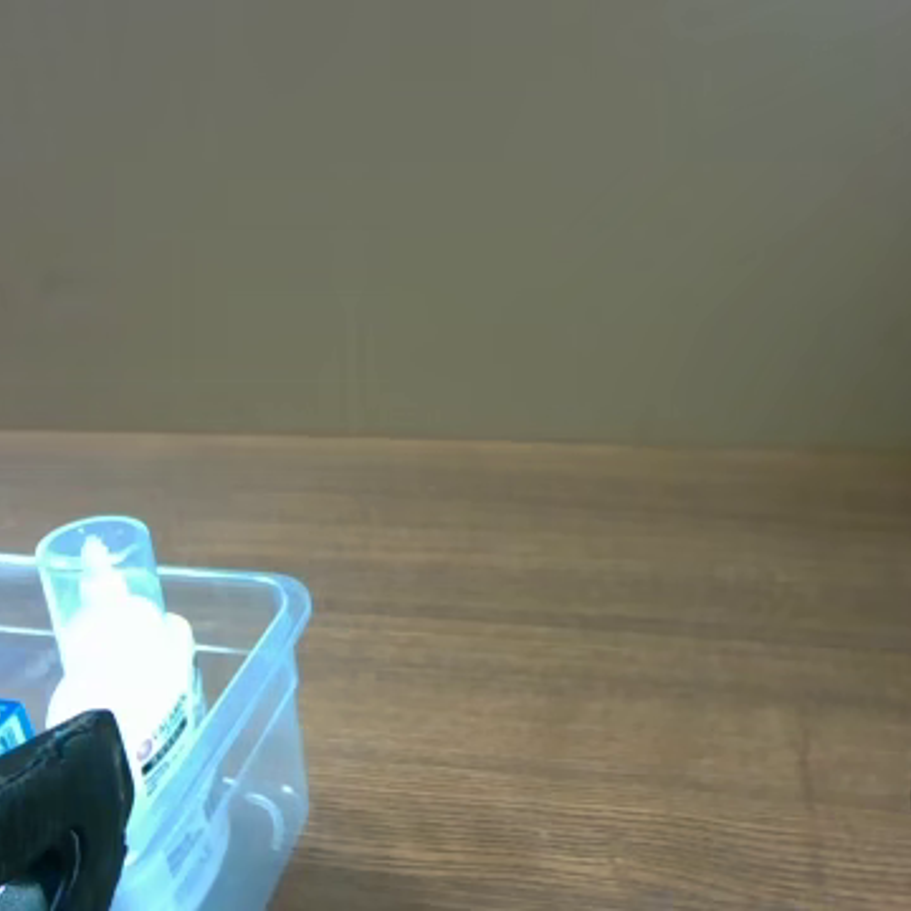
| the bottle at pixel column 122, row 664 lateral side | left |
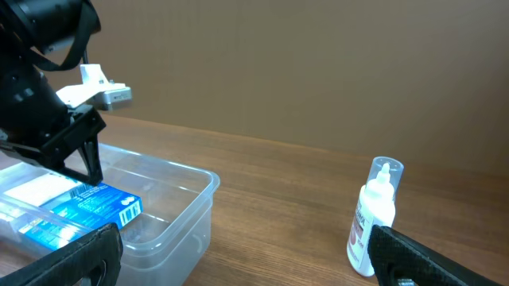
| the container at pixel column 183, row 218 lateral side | left |
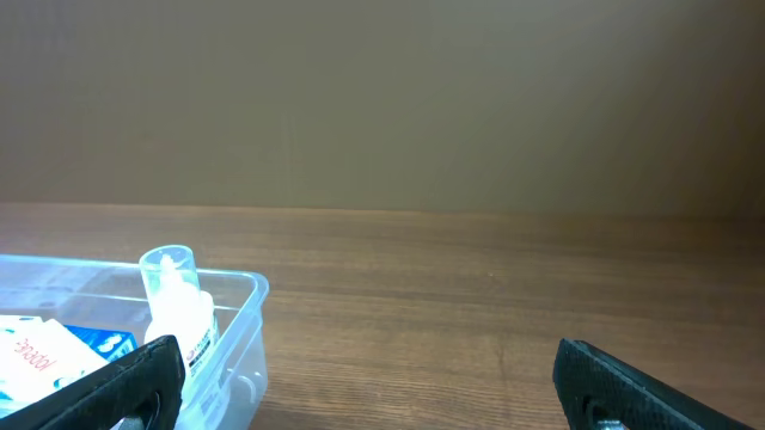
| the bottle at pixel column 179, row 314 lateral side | left |
